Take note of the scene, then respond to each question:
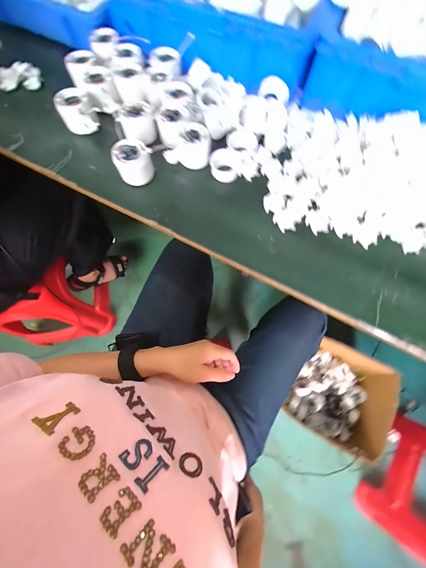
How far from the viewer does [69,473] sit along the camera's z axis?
164 mm

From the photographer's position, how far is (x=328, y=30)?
0.40 m

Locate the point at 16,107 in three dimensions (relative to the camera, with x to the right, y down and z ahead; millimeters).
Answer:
(-435, -391, 516)

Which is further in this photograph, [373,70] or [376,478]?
[376,478]

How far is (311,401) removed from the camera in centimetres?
82.6

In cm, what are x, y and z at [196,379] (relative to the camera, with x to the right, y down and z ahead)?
(-2.6, 14.7, 35.9)

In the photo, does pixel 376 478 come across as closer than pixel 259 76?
No

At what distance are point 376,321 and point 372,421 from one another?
65.1cm

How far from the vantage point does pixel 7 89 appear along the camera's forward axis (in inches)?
19.65

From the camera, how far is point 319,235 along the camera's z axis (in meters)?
0.40

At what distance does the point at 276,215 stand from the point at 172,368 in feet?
1.00

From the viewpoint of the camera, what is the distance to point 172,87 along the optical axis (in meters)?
0.46

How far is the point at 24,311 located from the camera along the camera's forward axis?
2.264 feet

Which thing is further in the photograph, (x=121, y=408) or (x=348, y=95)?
(x=348, y=95)

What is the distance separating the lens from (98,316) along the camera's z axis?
3.090 ft

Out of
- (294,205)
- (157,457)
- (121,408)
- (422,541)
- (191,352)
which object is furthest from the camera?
(422,541)

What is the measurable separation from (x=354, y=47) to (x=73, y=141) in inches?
21.03

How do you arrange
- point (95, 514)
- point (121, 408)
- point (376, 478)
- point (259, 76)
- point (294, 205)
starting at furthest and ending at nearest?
point (376, 478) > point (259, 76) > point (294, 205) > point (121, 408) > point (95, 514)

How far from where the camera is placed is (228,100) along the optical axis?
0.46 metres

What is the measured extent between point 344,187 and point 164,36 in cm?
46.5

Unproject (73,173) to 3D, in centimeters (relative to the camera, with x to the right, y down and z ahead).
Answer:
(-27.1, -21.5, 45.5)

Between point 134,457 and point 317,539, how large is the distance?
108.6cm

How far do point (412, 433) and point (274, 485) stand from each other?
562 mm
